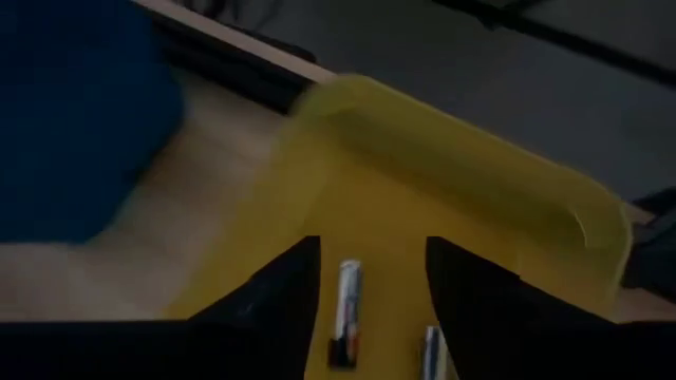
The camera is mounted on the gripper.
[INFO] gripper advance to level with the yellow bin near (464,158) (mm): 49
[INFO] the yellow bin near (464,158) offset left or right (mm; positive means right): 43
